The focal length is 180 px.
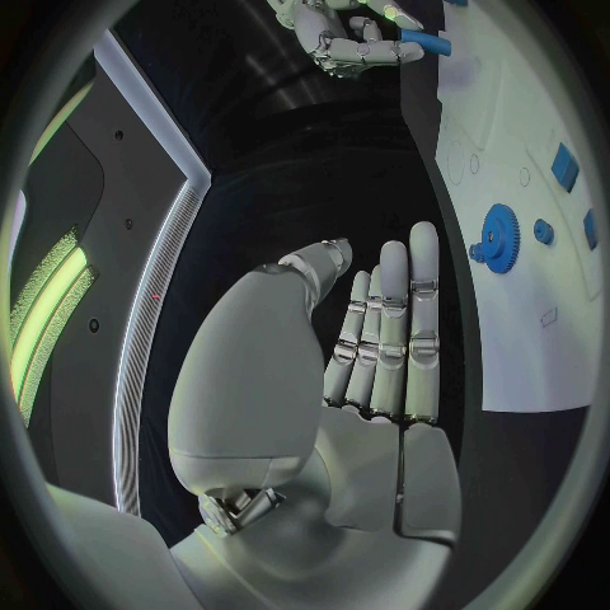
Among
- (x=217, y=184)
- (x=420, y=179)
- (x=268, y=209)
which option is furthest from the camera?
(x=217, y=184)

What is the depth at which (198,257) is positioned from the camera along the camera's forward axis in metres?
1.120

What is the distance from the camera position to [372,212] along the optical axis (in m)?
0.756

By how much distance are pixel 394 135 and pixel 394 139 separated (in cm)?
4.1

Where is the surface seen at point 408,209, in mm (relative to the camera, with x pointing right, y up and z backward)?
(487, 375, -700)

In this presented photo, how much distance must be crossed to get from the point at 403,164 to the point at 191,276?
1515 mm

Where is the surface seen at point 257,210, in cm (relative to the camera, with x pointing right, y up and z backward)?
(-32.4, 49.5, -102.5)

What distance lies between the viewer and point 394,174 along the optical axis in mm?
770

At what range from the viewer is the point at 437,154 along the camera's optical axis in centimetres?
25.8

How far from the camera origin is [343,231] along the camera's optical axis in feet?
2.554

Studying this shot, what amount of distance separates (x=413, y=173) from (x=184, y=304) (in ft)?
5.225

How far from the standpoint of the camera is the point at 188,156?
1.205m

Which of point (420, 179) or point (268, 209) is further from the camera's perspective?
point (268, 209)

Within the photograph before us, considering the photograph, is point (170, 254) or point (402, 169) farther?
point (170, 254)

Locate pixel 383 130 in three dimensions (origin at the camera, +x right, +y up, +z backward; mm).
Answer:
(516, 959, -876)

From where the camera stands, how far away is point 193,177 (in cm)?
129.6

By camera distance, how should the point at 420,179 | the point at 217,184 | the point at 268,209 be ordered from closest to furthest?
the point at 420,179 < the point at 268,209 < the point at 217,184

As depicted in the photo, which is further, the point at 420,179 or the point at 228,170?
the point at 228,170

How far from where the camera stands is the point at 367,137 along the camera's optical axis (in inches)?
35.28

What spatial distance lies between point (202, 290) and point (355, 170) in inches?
43.80

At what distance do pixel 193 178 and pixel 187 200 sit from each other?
0.663 feet

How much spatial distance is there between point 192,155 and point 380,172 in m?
1.696

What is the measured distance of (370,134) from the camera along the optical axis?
0.899 m
